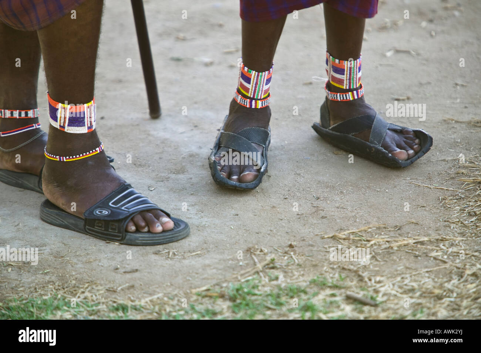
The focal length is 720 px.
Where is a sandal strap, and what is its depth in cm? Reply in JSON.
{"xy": [116, 212], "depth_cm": 122.0}
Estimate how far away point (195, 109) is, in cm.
181.0
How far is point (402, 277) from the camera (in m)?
1.105
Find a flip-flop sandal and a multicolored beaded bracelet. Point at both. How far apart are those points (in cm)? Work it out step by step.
Flip-flop sandal: at (115, 219), depth ≈ 121.0 cm
Multicolored beaded bracelet: at (74, 157), depth ≈ 125.4 cm
Difference in the image plane ≈ 13.3 cm
Depth difference = 125.4 - 121.0 = 4.4 cm
Distance = √(difference in the image plane² + depth difference²) = √(13.3² + 4.4²) = 14.0 cm
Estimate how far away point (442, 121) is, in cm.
164.0
